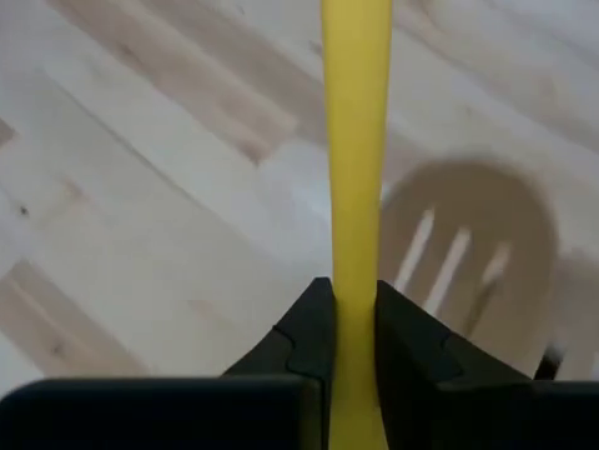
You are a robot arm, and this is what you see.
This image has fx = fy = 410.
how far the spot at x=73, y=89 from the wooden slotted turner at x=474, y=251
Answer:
11.8 inches
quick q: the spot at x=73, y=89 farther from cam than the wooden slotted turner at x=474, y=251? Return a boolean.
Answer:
True
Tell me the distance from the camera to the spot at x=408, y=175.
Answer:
10.6 inches
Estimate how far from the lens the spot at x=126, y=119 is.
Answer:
11.3 inches
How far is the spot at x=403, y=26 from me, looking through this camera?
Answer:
12.2 inches
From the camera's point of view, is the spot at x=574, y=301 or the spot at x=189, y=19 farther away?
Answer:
The spot at x=189, y=19
